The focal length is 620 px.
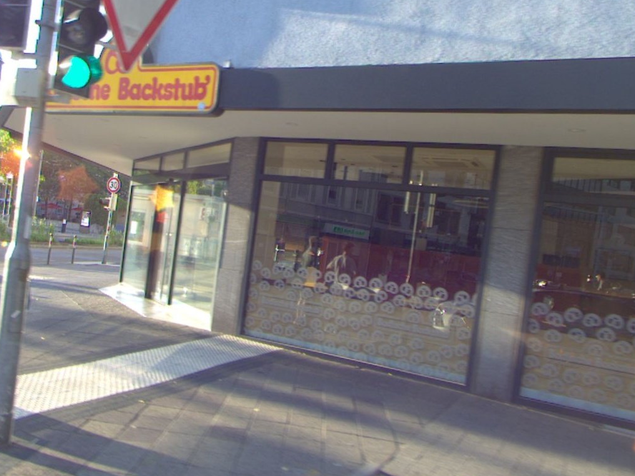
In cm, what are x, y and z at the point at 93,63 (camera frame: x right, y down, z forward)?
(-145, -108, 388)

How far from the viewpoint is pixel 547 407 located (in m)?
6.75

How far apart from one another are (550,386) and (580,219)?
9.05 meters

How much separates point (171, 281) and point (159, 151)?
2.65 m

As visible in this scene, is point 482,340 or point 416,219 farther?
point 416,219

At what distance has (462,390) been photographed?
7.08 metres

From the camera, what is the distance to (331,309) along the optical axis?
312 inches

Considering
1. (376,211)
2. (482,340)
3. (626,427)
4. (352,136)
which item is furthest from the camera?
(376,211)

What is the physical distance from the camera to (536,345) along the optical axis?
22.6ft

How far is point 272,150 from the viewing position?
874 cm

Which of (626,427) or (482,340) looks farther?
(482,340)

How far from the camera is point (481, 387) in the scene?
704cm

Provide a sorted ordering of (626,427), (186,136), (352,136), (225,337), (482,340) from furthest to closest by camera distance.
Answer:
(186,136), (225,337), (352,136), (482,340), (626,427)

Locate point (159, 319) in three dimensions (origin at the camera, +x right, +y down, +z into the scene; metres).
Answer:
(-2.34, 1.15, 8.89)

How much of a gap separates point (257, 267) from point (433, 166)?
13.8ft

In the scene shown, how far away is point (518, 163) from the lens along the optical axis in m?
7.05

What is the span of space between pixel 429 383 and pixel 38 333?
464 cm

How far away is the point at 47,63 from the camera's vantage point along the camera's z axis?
12.6ft

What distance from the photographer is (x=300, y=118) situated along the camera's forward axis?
6.87m

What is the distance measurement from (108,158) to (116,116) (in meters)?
5.90

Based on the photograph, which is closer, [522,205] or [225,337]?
[522,205]

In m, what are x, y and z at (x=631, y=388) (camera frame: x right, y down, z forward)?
(3.16, 1.48, 6.58)

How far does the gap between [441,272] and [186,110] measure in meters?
7.24
